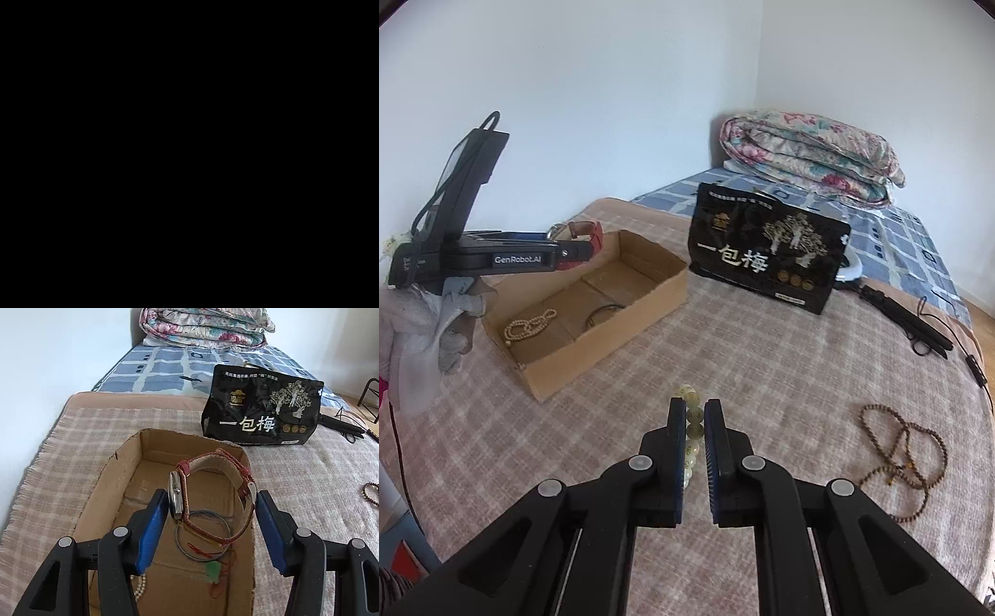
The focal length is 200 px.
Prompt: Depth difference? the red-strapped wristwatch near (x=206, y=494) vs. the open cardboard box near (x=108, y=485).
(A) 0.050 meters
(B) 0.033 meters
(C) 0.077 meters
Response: A

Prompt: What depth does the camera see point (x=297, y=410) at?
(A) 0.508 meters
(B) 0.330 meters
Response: B

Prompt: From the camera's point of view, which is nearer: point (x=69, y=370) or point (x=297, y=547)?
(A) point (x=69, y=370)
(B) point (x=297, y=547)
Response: B

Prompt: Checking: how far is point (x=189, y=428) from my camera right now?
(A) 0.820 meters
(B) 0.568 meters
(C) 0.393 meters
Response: C

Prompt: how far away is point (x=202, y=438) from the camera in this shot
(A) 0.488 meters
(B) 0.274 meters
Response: B

